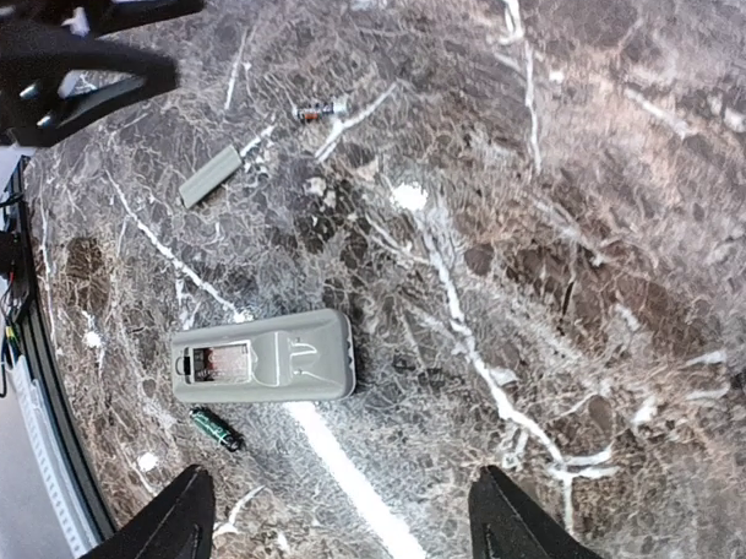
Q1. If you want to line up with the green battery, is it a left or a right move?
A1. From the hand's current position, the green battery is to the left.

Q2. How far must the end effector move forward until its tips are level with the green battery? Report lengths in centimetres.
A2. The fingertips would draw even with the green battery after a forward move of 13 cm.

